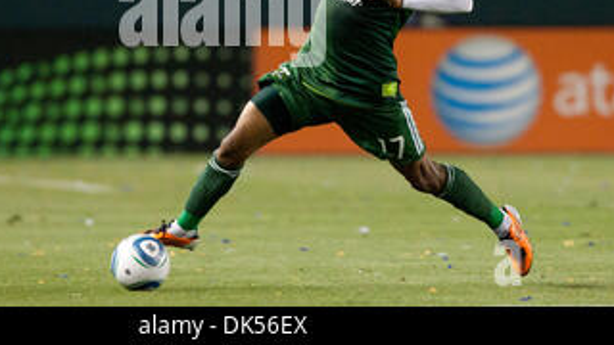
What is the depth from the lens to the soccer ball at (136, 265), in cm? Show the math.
Opposite edges: (110, 262), (170, 262)
True span across the view ~ 29.3 cm
Span in pixels = 170 - 110 = 60 px
Focal length ~ 1790 px
Distance = focal length * true span / span in pixels = 1790 * 29.3 / 60 = 874.1 cm
